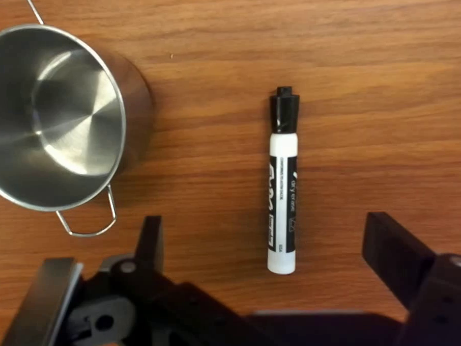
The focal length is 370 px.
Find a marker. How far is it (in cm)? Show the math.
Position in the image: (283, 193)
Edges: (281, 274), (284, 86)
Size in the image = sqrt((284 - 281)^2 + (274 - 86)^2) = 188 px
Real size ≈ 13.3 cm
Depth = focal length * real size / size in the image = 370 * 13.3 / 188 = 26.2 cm
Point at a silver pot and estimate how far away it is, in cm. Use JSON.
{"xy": [135, 109], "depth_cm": 21.9}
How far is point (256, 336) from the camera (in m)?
0.08
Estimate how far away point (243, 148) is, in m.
0.27
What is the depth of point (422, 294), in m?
0.10
